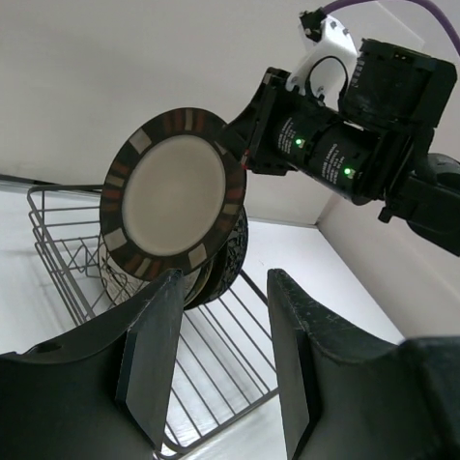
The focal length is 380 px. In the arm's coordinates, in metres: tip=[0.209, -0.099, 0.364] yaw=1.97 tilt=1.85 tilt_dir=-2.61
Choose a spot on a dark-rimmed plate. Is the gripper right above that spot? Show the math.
Dark-rimmed plate: pixel (173, 194)
Spot straight below the gripper: below the image
Error right in the image ≈ -0.013 m
Error up in the image ≈ 0.314 m
Image right, in the arm's axes = (cos(yaw), sin(yaw)) = (cos(1.97), sin(1.97)) = (-0.389, 0.921)
Image up, in the arm's axes = (-sin(yaw), cos(yaw)) = (-0.921, -0.389)
Move = error right × image right + error up × image up = -0.013 × (-0.389, 0.921) + 0.314 × (-0.921, -0.389) = (-0.284, -0.134) m
New position = tip + move = (0.209, -0.099) + (-0.284, -0.134) = (-0.075, -0.233) m
Length of the move = √((-0.284)² + (-0.134)²) = 0.314 m
Lined up (within 0.02 m)? 0.314 ≥ 0.02, so no
